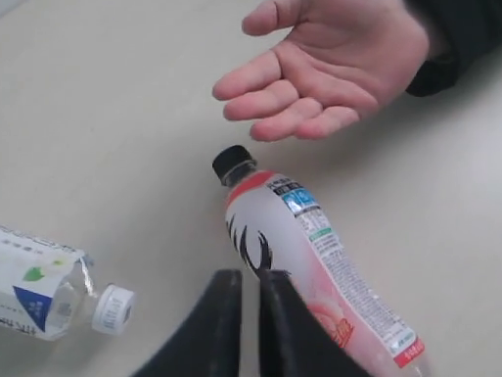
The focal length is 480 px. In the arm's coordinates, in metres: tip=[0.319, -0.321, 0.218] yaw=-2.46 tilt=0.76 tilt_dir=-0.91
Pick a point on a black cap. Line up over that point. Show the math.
Black cap: at (236, 155)
Spot straight below the gripper: (245, 355)
Gap right in the image: about -0.007 m
Gap up in the image: about 0.137 m
Image right, in the arm's axes = (cos(yaw), sin(yaw)) = (cos(-2.46), sin(-2.46)) = (-0.777, -0.630)
Image up, in the arm's axes = (-sin(yaw), cos(yaw)) = (0.630, -0.777)
Move = gap right * image right + gap up * image up = -0.007 * (-0.777, -0.630) + 0.137 * (0.630, -0.777) = (0.092, -0.102) m
Goal = tip + move = (0.319, -0.321) + (0.092, -0.102) = (0.411, -0.423) m
Distance to move = sqrt(0.092^2 + (-0.102)^2) = 0.137 m
Already lined up (within 0.02 m)? 0.137 >= 0.02, so no
